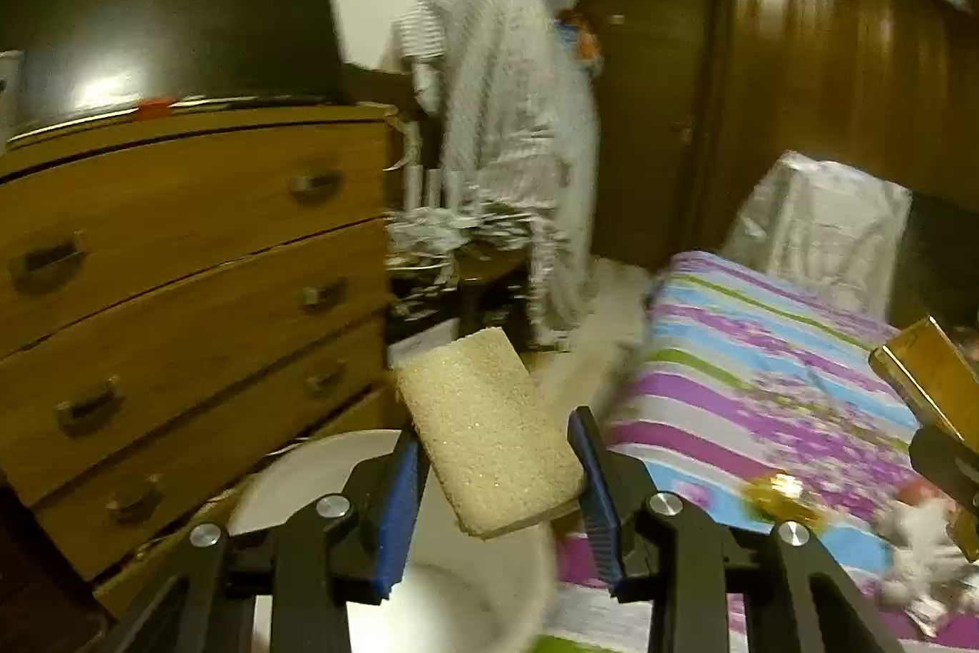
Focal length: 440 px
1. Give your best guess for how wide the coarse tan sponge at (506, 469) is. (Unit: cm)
That'd be about 3.0 centimeters.
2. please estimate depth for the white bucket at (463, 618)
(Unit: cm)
Around 36.6 centimeters.
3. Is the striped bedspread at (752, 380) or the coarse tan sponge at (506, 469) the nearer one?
The coarse tan sponge is the nearer one.
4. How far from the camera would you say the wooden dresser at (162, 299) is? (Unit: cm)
Maybe 43.7 centimeters.
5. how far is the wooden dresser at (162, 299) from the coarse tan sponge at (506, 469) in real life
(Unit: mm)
Estimated: 560 millimeters.
